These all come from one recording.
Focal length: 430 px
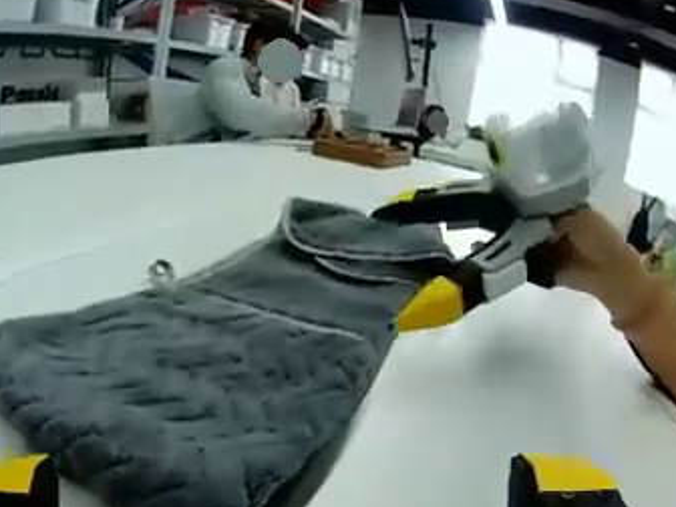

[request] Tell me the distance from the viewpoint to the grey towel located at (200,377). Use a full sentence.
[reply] The scene depth at the grey towel located at (200,377) is 19.6 cm.
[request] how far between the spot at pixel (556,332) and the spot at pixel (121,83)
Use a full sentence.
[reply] Between the spot at pixel (556,332) and the spot at pixel (121,83), the distance is 305.5 cm.
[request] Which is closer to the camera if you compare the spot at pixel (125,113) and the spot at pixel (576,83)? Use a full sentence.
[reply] The spot at pixel (125,113) and the spot at pixel (576,83) differ in depth, and the closer of them is the spot at pixel (125,113).
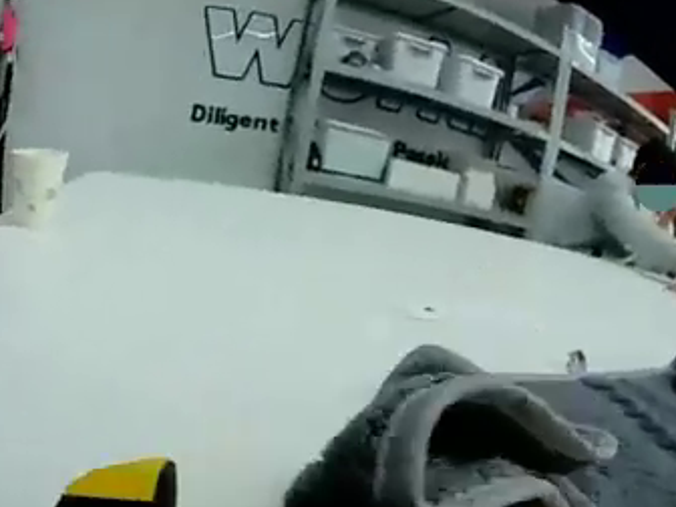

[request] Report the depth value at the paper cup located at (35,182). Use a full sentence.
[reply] The distance from the camera to the paper cup located at (35,182) is 37.1 cm.
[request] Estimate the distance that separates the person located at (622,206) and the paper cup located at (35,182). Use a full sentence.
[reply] The distance separating the person located at (622,206) and the paper cup located at (35,182) is roughly 177.0 cm.
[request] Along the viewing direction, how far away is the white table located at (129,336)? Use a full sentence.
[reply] In camera coordinates, the white table located at (129,336) has a depth of 23.8 cm.
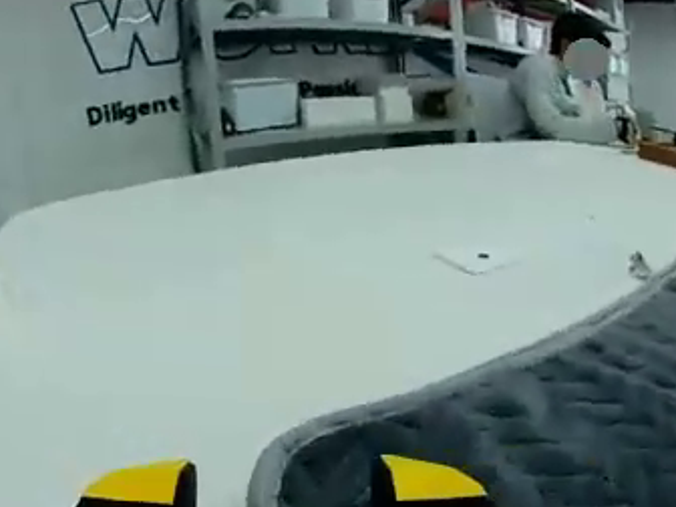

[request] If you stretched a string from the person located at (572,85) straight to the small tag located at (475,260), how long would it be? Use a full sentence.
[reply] The 3D distance between the person located at (572,85) and the small tag located at (475,260) comes to 164.7 cm.
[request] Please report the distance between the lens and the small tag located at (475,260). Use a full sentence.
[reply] The depth of the small tag located at (475,260) is 34.2 cm.
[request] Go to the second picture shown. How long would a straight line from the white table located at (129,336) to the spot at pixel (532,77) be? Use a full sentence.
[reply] The distance separating the white table located at (129,336) and the spot at pixel (532,77) is roughly 344.6 cm.
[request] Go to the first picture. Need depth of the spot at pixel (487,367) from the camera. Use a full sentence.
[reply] The spot at pixel (487,367) appears at a camera distance of 29.8 cm.
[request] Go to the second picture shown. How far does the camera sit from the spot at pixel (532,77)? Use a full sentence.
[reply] The range from the camera to the spot at pixel (532,77) is 289.1 cm.
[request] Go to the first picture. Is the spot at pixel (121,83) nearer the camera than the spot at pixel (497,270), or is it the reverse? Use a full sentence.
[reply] Of the spot at pixel (121,83) and the spot at pixel (497,270), the camera is closer to the spot at pixel (497,270).
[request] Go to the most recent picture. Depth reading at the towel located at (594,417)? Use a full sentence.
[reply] The towel located at (594,417) appears at a camera distance of 15.5 cm.
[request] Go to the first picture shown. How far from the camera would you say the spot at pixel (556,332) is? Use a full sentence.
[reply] The picture puts the spot at pixel (556,332) at a depth of 37.3 cm.
